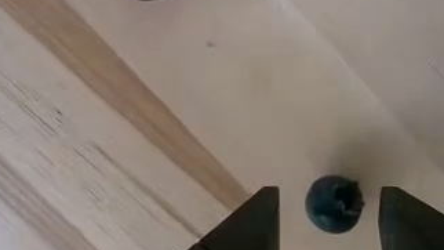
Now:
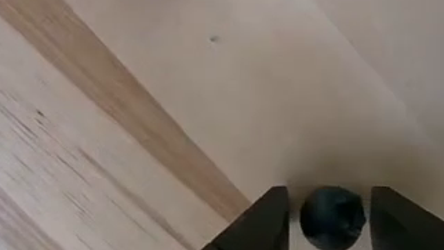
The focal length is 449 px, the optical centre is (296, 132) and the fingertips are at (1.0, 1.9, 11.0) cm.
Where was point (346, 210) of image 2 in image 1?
[344, 194]
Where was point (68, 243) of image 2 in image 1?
[88, 230]
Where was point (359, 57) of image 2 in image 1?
[341, 59]
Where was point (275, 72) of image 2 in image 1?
[266, 74]
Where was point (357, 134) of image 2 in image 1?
[343, 129]
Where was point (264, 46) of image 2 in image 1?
[255, 50]
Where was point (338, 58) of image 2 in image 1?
[323, 61]
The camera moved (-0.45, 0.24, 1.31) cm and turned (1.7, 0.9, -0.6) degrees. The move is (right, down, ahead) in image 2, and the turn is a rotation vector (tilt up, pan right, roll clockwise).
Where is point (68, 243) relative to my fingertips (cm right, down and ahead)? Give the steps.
Same point in image 1: (88, 230)
Lens distortion: small
With the camera's turn undone = (88, 230) rotated by (-1.7, -0.9, 0.6) degrees = (77, 243)
Disparity in x = 77 - 68 = 9 px, too small to triangulate
Depth by eye ~ 11.2 cm
Right of the camera = (x - centre x) * depth / focal length = (68 - 296) * 11.2 / 449 = -5.7 cm
Down from the camera = (y - centre y) * depth / focal length = (243 - 132) * 11.2 / 449 = 2.8 cm
Offset = (right, down, depth) - fingertips = (-5.7, 2.8, 11.2) - (1.0, 1.9, 11.0) = (-6.7, 0.9, 0.2) cm
If I closed now, would that point be between the fingertips? no
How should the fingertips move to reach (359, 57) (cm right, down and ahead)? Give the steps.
Same point in image 1: (341, 59)
Lens distortion: small
With the camera's turn undone = (341, 59) rotated by (-1.7, -0.9, 0.6) degrees = (334, 73)
Disparity in x = 334 - 359 = -25 px
Pixels from centre = 334 - 296 = 38 px
Depth = (focal length * move right - pixels from centre * move ahead) / disparity = (449 * (-0.45) - 38 * 1.31) / (-25) = (-202.05 - 49.78) / (-25) = -251.83 / (-25) = 10.1 cm
Right of the camera = (x - centre x) * depth / focal length = (359 - 296) * 10.1 / 449 = 1.4 cm
Down from the camera = (y - centre y) * depth / focal length = (57 - 132) * 10.1 / 449 = -1.7 cm
Offset = (right, down, depth) - fingertips = (1.4, -1.7, 10.1) - (1.0, 1.9, 11.0) = (0.4, -3.6, -0.9) cm
If I closed now, would that point be between the fingertips? no
